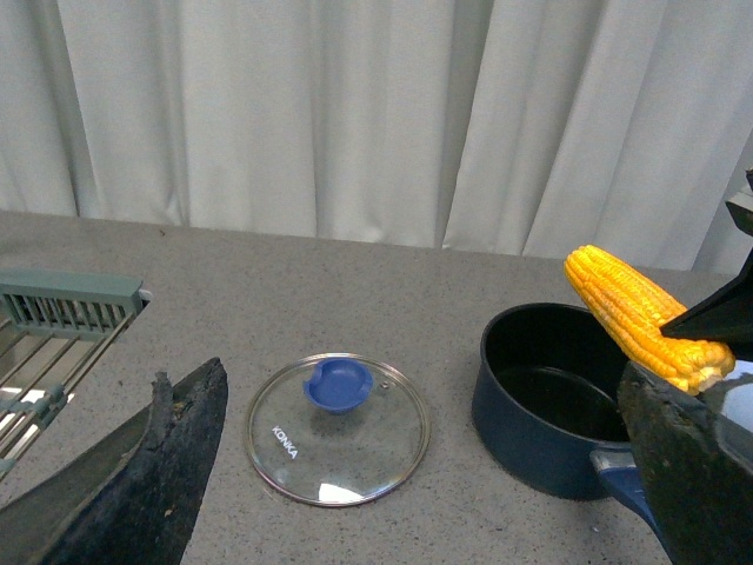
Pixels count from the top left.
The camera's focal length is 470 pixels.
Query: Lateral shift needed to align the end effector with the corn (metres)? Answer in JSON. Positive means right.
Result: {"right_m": 0.152}
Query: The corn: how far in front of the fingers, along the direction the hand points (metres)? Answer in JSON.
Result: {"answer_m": 0.174}
